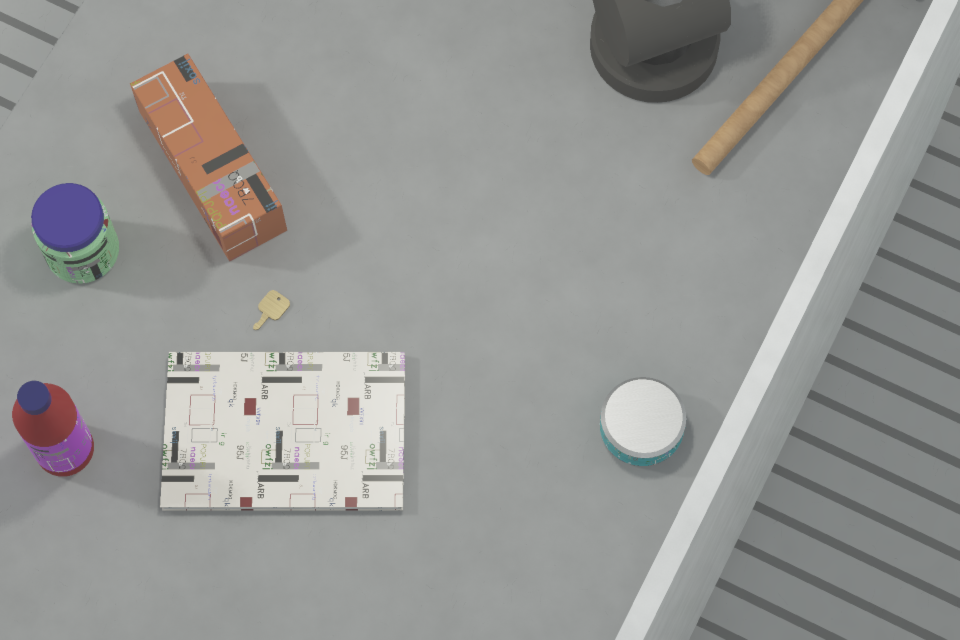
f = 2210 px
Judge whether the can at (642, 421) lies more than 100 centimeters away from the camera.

yes

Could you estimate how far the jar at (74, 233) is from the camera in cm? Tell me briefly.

Estimated at 221 centimeters.

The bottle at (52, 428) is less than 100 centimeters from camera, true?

no

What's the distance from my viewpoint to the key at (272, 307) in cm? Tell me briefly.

Roughly 228 centimeters.

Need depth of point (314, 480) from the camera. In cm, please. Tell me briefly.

Maybe 220 centimeters.

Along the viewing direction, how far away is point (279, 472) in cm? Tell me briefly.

It's about 220 centimeters away.

